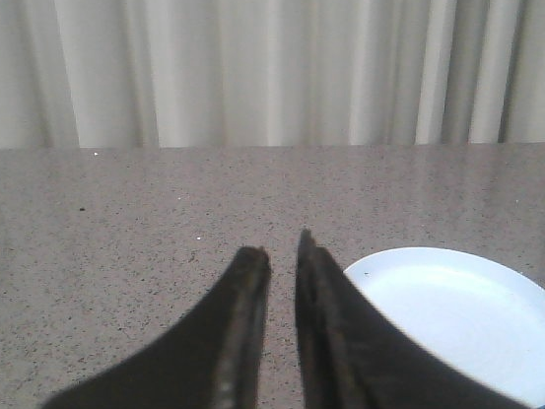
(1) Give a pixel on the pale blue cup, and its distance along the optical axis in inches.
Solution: I can't find the pale blue cup in this picture.
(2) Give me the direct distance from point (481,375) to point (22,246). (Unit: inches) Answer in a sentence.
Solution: Taking depth into account, point (481,375) and point (22,246) are 17.9 inches apart.
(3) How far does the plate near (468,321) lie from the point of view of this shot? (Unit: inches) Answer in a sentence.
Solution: From where the picture was taken, the plate near (468,321) is about 15.8 inches away.
